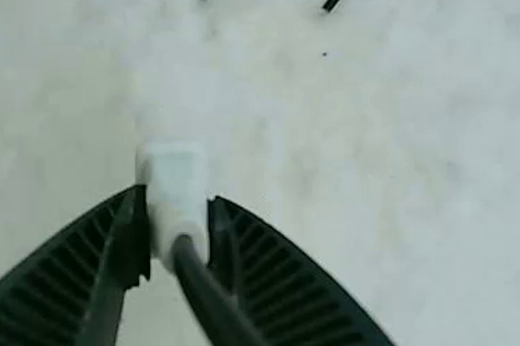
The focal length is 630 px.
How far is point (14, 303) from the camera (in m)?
0.096
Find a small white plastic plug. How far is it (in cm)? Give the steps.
Pixel: (170, 185)
Endpoints: (148, 207), (206, 207)
Size in pixels = 206 - 148 = 58 px
Real size ~ 1.2 cm
Distance from the camera = focal length * real size / size in pixels = 630 * 1.2 / 58 = 13.0 cm
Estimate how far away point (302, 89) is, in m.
0.211
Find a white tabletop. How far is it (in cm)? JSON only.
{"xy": [470, 164], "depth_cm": 19.1}
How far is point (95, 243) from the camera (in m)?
0.117
